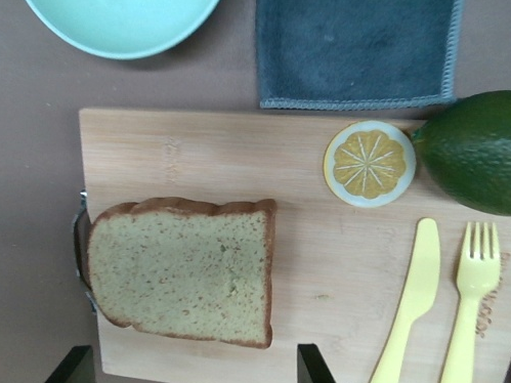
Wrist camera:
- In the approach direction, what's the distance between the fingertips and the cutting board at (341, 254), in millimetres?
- 125 mm
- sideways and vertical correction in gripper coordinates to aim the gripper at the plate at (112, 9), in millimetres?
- left 59 mm, up 177 mm
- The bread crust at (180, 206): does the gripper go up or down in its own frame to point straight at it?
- up
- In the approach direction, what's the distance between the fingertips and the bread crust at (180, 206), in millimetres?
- 127 mm
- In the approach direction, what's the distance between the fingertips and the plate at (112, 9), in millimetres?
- 111 mm
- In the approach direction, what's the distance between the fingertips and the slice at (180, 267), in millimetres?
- 133 mm
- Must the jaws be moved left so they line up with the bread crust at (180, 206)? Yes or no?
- yes
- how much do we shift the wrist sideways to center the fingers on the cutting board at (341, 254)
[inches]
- right 3.9 in
